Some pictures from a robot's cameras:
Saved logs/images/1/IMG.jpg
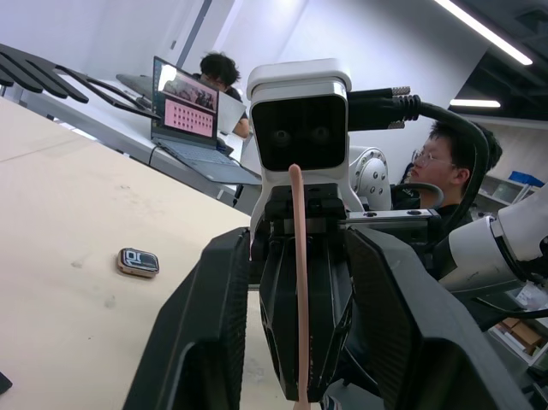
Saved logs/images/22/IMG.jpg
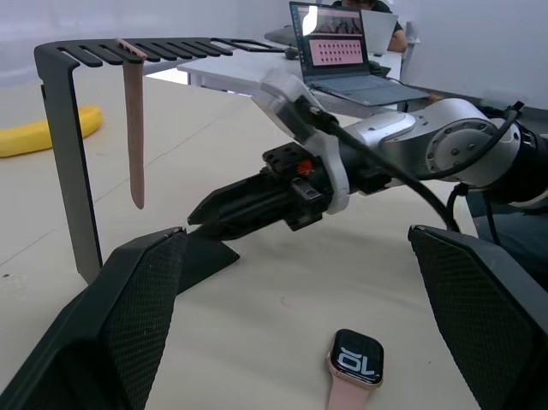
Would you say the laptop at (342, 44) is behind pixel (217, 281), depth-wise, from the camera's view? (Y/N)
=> Y
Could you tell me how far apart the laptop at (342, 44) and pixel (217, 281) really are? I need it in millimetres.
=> 956 millimeters
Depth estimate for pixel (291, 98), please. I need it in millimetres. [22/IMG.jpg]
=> 215 millimeters
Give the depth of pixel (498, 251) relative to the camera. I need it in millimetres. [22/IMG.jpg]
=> 73 millimeters
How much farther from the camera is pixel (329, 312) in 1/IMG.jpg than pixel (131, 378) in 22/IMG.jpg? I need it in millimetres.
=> 37 millimeters
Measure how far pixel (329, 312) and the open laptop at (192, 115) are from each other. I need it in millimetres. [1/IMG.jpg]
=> 1041 millimeters
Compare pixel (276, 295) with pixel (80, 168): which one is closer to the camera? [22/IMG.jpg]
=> Pixel (80, 168)
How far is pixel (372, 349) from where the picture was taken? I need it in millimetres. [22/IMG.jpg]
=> 228 millimeters
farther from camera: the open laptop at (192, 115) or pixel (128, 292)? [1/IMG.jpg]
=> The open laptop at (192, 115)
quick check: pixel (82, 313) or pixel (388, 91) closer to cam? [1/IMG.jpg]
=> Pixel (388, 91)
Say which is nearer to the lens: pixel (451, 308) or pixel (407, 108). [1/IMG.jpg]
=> Pixel (451, 308)
